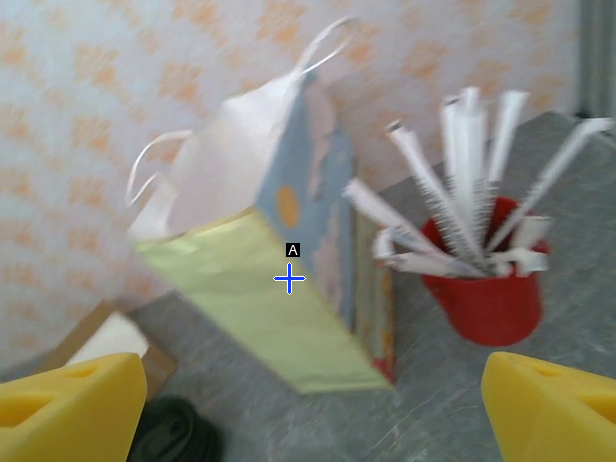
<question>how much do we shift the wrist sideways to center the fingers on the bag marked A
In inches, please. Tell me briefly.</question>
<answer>Around 0.6 inches left.</answer>
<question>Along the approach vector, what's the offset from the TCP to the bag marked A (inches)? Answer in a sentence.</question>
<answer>It's 5.9 inches.</answer>
